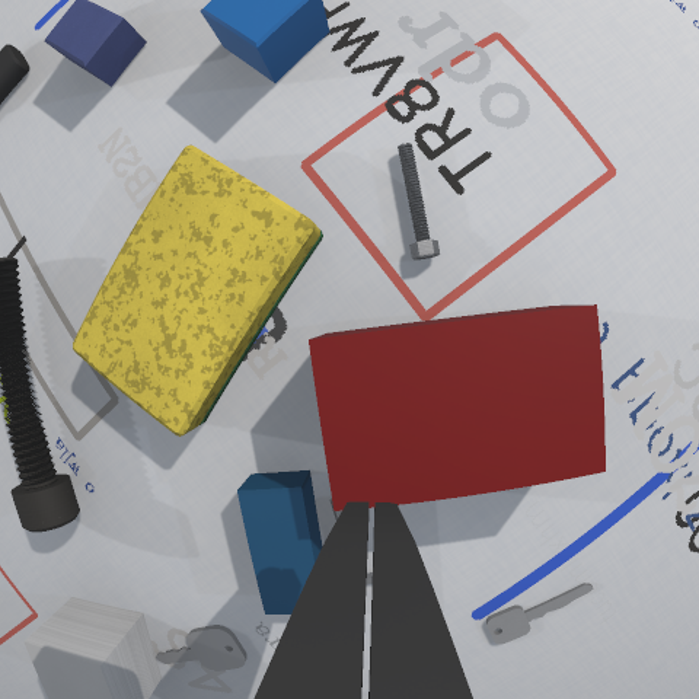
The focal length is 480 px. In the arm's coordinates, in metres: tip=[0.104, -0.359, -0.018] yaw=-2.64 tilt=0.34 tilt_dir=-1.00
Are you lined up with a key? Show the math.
Key: at (520, 618)
Spot straight below the gripper: (374, 479)
Gap right in the image ≈ 0.068 m
Gap up in the image ≈ -0.083 m
Image right, in the arm's axes = (cos(yaw), sin(yaw)) = (cos(-2.64), sin(-2.64)) = (-0.877, -0.481)
Image up, in the arm's axes = (-sin(yaw), cos(yaw)) = (0.481, -0.877)
Move = gap right × image right + gap up × image up = 0.068 × (-0.877, -0.481) + (-0.083) × (0.481, -0.877) = (-0.100, 0.040) m
Goal = tip + move = (0.104, -0.359) + (-0.100, 0.040) = (0.004, -0.319) m
Distance to move = √((-0.100)² + 0.040²) = 0.108 m
Lined up (within 0.02 m)? 0.108 ≥ 0.02, so no
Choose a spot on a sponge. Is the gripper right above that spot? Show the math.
Sponge: at (194, 289)
Spot straight below the gripper: (374, 479)
Gap right in the image ≈ -0.066 m
Gap up in the image ≈ 0.058 m
Image right, in the arm's axes = (cos(yaw), sin(yaw)) = (cos(-2.64), sin(-2.64)) = (-0.877, -0.481)
Image up, in the arm's axes = (-sin(yaw), cos(yaw)) = (0.481, -0.877)
Move = gap right × image right + gap up × image up = -0.066 × (-0.877, -0.481) + 0.058 × (0.481, -0.877) = (0.086, -0.019) m
Goal = tip + move = (0.104, -0.359) + (0.086, -0.019) = (0.190, -0.378) m
Distance to move = √(0.086² + (-0.019)²) = 0.088 m
Lined up (within 0.02 m)? 0.088 ≥ 0.02, so no
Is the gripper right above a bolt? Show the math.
Bolt: at (417, 206)
Spot straight below the gripper: (374, 479)
Gap right in the image ≈ 0.011 m
Gap up in the image ≈ 0.091 m
Image right, in the arm's axes = (cos(yaw), sin(yaw)) = (cos(-2.64), sin(-2.64)) = (-0.877, -0.481)
Image up, in the arm's axes = (-sin(yaw), cos(yaw)) = (0.481, -0.877)
Move = gap right × image right + gap up × image up = 0.011 × (-0.877, -0.481) + 0.091 × (0.481, -0.877) = (0.034, -0.085) m
Goal = tip + move = (0.104, -0.359) + (0.034, -0.085) = (0.138, -0.444) m
Distance to move = √(0.034² + (-0.085)²) = 0.092 m
Lined up (within 0.02 m)? 0.092 ≥ 0.02, so no
